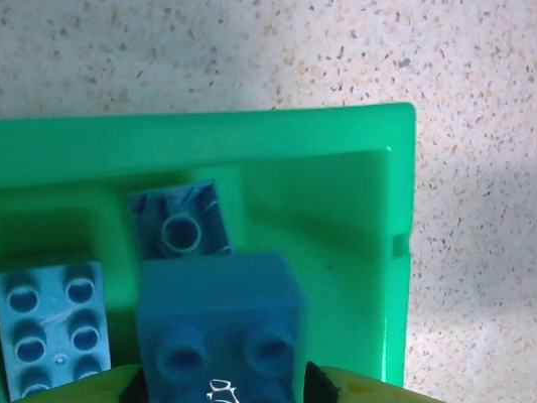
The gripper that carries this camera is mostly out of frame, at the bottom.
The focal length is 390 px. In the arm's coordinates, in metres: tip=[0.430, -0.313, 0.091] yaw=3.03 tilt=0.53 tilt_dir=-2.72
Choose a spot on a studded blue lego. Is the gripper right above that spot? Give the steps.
Studded blue lego: at (49, 307)
Where the gripper would land: (228, 385)
Error right in the image ≈ -0.036 m
Error up in the image ≈ 0.008 m
Image right, in the arm's axes = (cos(yaw), sin(yaw)) = (cos(3.03), sin(3.03)) = (-0.994, 0.111)
Image up, in the arm's axes = (-sin(yaw), cos(yaw)) = (-0.111, -0.994)
Move = error right × image right + error up × image up = -0.036 × (-0.994, 0.111) + 0.008 × (-0.111, -0.994) = (0.035, -0.012) m
Target = tip + move = (0.430, -0.313) + (0.035, -0.012) = (0.465, -0.325) m
Distance to move = √(0.035² + (-0.012)²) = 0.037 m
Lined up (within 0.02 m)? 0.037 ≥ 0.02, so no
